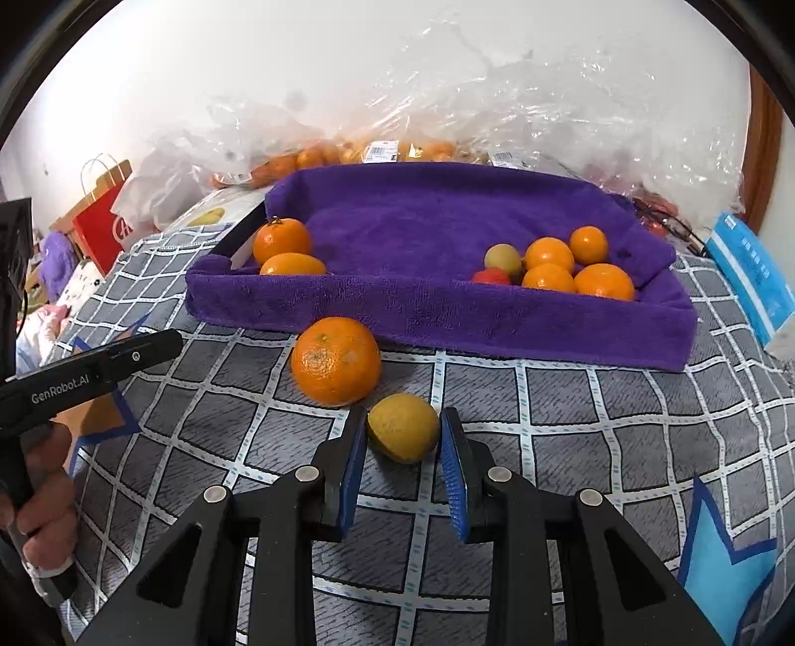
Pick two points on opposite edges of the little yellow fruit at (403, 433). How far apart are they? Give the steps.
Physical size ≈ 2.6 cm
Edges: (403, 392), (403, 463)
Size in the image = 463 − 392 = 71 px
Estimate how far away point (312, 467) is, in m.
0.08
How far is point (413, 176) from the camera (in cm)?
28.2
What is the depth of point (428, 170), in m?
0.28
